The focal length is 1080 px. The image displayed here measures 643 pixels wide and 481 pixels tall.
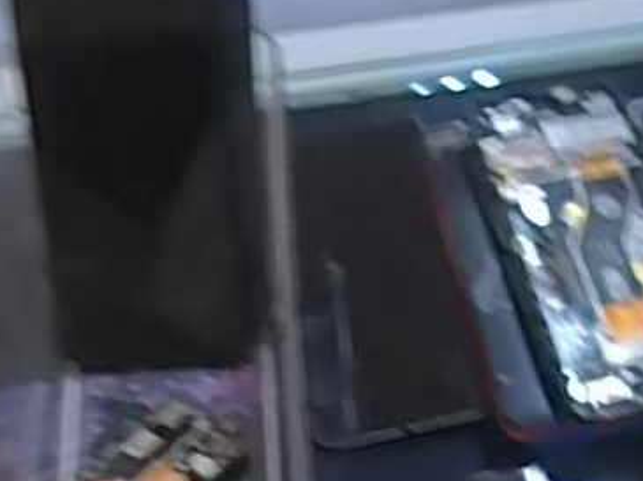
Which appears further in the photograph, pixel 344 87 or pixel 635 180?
pixel 344 87

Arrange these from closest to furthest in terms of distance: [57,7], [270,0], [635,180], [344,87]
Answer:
[57,7] → [635,180] → [344,87] → [270,0]

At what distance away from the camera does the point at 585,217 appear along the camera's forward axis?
442mm

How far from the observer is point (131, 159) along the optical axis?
43.2 cm

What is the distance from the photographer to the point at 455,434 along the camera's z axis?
0.42m

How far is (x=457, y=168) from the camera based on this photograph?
47.5cm

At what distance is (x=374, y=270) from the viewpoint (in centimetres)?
46.3

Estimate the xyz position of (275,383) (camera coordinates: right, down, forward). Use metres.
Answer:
(-0.017, 0.056, 0.433)

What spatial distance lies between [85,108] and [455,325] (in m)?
0.17

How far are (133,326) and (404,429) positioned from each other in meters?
0.12

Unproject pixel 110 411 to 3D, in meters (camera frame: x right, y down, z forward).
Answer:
(-0.083, 0.068, 0.451)

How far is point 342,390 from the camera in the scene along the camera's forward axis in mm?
438

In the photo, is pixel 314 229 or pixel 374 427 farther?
pixel 314 229

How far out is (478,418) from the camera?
16.72 inches

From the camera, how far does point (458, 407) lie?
1.399 feet

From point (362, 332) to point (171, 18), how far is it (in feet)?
0.48

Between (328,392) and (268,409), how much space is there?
25 mm

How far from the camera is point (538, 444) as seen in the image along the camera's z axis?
1.343 ft

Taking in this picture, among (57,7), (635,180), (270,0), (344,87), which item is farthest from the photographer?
(270,0)

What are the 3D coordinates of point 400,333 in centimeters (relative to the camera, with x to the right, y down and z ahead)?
(3.3, 3.8, 44.7)

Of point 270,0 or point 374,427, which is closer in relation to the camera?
point 374,427

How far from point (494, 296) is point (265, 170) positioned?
106mm

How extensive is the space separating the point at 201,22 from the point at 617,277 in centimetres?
19.0
